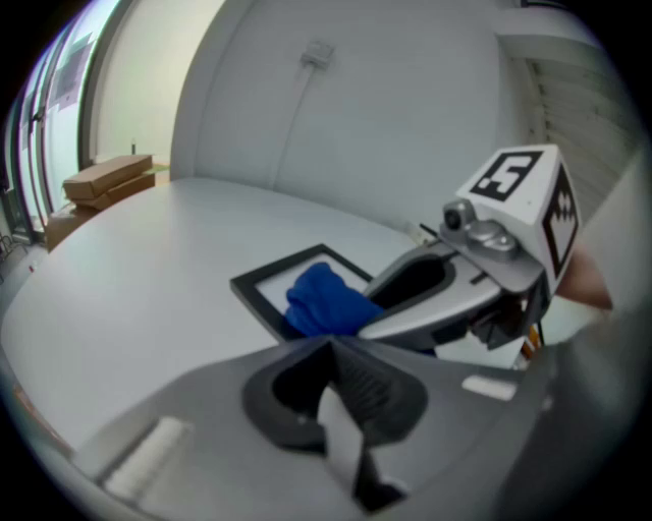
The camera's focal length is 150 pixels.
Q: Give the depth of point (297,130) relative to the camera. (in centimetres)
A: ~40.4 centimetres
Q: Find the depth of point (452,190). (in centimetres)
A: ~64.5 centimetres
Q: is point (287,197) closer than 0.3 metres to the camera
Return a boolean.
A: false
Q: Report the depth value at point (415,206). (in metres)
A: ~0.655 metres
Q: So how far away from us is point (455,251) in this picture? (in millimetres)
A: ~104 millimetres
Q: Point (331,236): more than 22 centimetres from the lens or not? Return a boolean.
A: true
